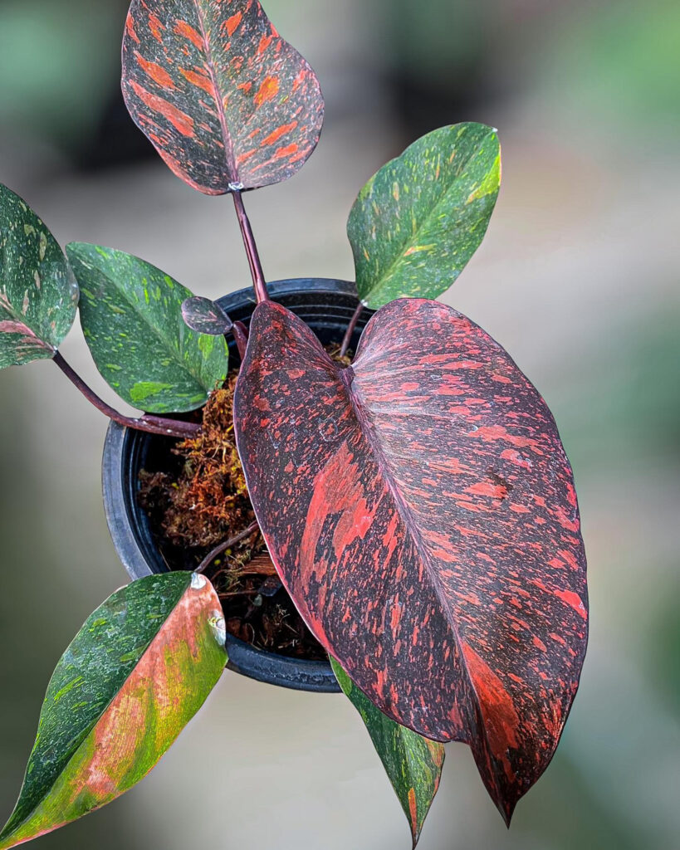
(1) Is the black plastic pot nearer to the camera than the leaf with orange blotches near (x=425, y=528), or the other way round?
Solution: The leaf with orange blotches
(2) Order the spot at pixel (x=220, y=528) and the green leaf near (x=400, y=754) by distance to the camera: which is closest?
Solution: The green leaf near (x=400, y=754)
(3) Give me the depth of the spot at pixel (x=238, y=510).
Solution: ~31.8 centimetres
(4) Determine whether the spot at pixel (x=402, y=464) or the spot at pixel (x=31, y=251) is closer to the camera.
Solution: The spot at pixel (x=402, y=464)
